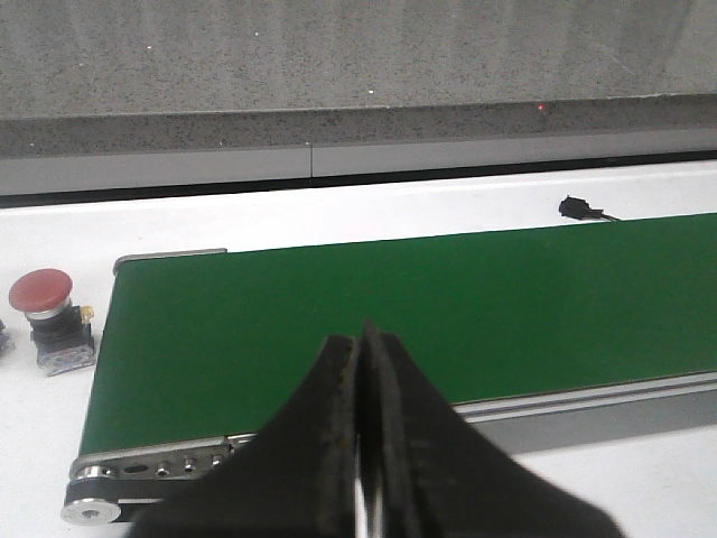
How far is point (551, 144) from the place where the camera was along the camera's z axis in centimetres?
62.6

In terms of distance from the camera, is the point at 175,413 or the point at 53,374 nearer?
the point at 175,413

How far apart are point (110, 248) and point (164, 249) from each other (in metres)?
0.05

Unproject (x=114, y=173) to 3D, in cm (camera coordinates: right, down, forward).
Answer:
(-24.4, -7.1, 55.2)

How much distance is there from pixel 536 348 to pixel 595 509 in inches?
12.31

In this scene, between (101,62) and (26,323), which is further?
(101,62)

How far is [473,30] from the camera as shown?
27.68 inches

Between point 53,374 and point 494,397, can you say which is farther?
point 53,374

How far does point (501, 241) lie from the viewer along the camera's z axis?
0.44 meters

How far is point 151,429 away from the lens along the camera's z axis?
0.30m

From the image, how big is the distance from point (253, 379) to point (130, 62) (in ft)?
1.36

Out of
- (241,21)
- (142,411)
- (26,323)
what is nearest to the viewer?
(142,411)

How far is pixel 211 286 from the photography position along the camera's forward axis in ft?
1.27

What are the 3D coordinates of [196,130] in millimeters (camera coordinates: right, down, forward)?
(-156, -109, 527)

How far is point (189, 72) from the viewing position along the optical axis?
1.893ft

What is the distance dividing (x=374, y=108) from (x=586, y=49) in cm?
30.6

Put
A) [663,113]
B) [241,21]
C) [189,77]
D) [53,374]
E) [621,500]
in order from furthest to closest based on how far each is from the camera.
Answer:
1. [241,21]
2. [663,113]
3. [189,77]
4. [53,374]
5. [621,500]

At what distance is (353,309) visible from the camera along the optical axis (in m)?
0.38

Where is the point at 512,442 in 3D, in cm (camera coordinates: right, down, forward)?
(10.1, 13.1, 36.5)

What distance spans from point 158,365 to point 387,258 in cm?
17.6

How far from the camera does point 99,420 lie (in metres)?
0.31

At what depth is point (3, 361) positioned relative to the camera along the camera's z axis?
16.24 inches

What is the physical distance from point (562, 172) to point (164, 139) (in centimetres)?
43.9
